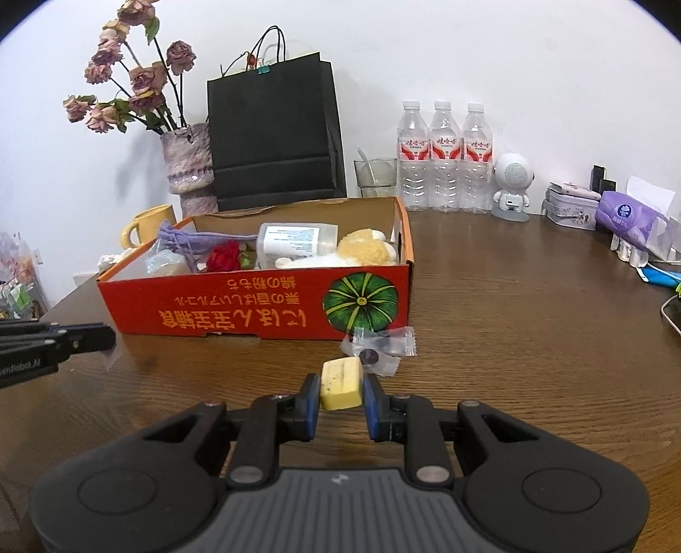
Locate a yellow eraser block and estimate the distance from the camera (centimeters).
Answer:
(341, 384), 13.8 centimeters

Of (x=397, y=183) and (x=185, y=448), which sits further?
(x=397, y=183)

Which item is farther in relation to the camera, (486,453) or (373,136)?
(373,136)

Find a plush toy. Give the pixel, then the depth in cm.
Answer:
(366, 251), 28.8 cm

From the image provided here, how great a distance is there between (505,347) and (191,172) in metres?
0.655

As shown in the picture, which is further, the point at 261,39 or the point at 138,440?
the point at 261,39

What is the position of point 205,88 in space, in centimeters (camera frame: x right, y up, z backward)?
(-32.8, 52.5, -57.4)

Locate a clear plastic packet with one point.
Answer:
[379, 345]

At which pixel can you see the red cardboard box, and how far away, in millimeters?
[256, 310], 262 millimeters

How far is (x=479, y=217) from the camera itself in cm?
55.8

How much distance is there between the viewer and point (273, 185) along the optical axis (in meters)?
0.570

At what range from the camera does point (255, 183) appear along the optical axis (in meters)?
0.575

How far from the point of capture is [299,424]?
9.0cm

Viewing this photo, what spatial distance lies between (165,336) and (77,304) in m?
0.292

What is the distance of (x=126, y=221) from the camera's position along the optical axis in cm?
82.3

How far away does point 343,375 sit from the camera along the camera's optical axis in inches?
5.68

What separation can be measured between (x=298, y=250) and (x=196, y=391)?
167 mm

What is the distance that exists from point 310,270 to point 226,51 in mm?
675

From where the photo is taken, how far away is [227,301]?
10.23 inches

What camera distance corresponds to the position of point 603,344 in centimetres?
22.4

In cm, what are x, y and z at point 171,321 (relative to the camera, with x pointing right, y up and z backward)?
(-17.1, -1.4, -28.4)
